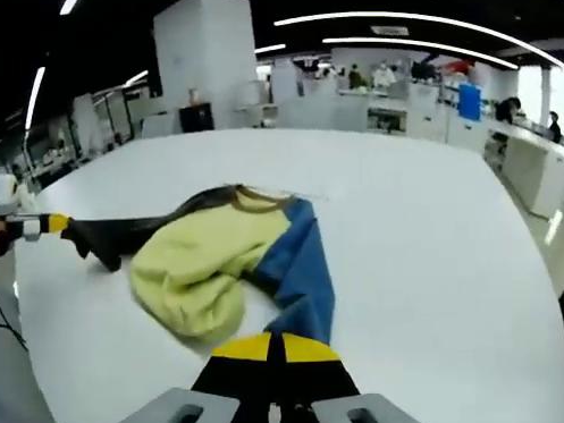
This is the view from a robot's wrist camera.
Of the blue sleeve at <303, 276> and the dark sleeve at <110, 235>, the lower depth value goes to the blue sleeve.
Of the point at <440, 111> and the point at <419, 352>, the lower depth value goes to the point at <419, 352>.
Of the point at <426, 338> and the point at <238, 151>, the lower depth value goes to the point at <426, 338>.
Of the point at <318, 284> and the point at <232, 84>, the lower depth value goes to the point at <318, 284>.
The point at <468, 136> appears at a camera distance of 159 centimeters.
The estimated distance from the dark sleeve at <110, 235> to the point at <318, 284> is 36 centimeters.
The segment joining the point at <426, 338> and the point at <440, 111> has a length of 216 centimeters.
